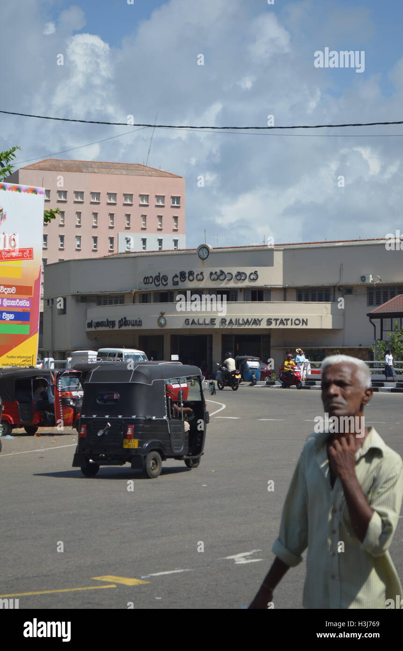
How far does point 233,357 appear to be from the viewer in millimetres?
60812

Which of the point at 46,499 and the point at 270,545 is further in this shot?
the point at 46,499

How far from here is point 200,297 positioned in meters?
62.3

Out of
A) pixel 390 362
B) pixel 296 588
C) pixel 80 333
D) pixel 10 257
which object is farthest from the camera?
pixel 80 333

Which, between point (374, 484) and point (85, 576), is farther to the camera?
point (85, 576)

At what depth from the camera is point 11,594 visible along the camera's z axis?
6.14 meters

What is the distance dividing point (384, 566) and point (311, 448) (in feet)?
1.78

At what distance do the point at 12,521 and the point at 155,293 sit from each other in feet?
185

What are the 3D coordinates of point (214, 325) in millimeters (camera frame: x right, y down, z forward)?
(959, -17, 59531)

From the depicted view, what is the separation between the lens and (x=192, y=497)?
1102 centimetres

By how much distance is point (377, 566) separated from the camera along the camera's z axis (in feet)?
10.5

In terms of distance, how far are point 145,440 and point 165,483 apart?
0.96 metres

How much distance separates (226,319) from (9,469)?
45.0m

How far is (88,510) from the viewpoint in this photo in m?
10.1

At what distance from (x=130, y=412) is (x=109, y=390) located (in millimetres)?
541

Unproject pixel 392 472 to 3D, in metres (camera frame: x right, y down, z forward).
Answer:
(0.75, 0.57, 3.19)

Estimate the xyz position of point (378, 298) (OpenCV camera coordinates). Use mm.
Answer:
(12603, -1945, 57781)

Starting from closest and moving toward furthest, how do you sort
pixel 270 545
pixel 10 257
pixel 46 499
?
pixel 270 545 → pixel 46 499 → pixel 10 257

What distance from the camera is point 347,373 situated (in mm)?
3326

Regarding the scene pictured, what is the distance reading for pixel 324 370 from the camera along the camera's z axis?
3.44 metres

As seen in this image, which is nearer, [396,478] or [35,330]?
[396,478]

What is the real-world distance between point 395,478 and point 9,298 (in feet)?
71.0

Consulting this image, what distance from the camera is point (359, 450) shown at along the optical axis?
322 centimetres
